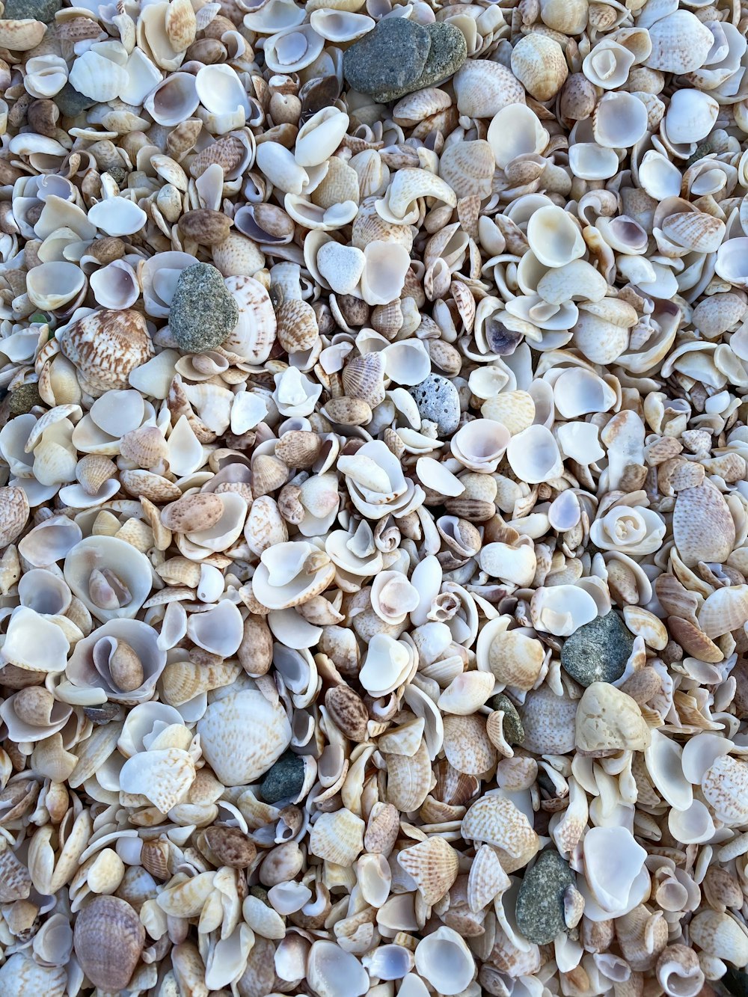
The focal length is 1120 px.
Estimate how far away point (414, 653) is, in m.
0.32
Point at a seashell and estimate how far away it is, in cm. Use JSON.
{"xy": [242, 736], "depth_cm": 30.8}
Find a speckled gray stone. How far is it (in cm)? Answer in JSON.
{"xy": [202, 309], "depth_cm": 32.1}
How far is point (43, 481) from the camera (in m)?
0.32
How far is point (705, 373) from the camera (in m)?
0.36
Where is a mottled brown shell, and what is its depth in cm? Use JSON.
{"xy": [107, 348], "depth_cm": 32.3}
